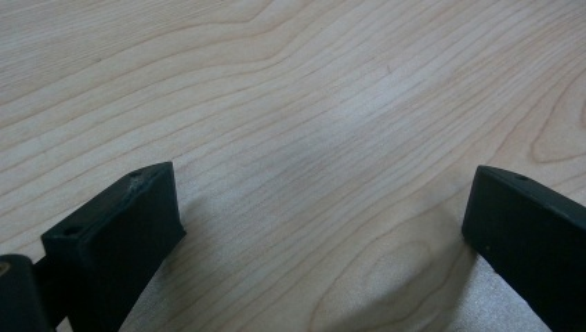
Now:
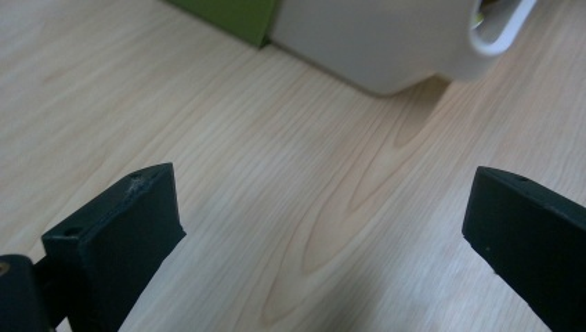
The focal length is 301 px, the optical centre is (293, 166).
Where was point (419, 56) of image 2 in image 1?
out of view
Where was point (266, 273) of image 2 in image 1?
[532, 114]
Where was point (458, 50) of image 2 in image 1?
out of view
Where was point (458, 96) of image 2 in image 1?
out of view
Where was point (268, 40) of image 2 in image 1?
out of view
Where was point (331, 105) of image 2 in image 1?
out of view
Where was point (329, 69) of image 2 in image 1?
out of view
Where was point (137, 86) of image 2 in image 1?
out of view
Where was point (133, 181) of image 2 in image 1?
on the gripper
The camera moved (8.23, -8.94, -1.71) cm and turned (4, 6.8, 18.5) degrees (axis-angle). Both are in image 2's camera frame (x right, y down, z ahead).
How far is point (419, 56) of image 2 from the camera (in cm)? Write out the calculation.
Match in image 1: out of view, so can't triangulate
Estimated depth ≈ 15.0 cm
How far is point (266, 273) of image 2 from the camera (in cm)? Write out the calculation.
Match in image 1: (532, 114)
Lens distortion: small
Corrected for the turn = (532, 114) rotated by (-4, -6.8, -18.5) degrees = (454, 77)
Shift in y = 77 − 273 = -196 px
Pixels from centre = 77 − 166 = -89 px
Depth = (focal length × move down − pixels from centre × move ahead) / shift = (301 × (-8.94) − (-89) × (-1.71)) / (-196) = (-2690.94 − 152.19) / (-196) = -2843.13 / (-196) = 14.5 cm
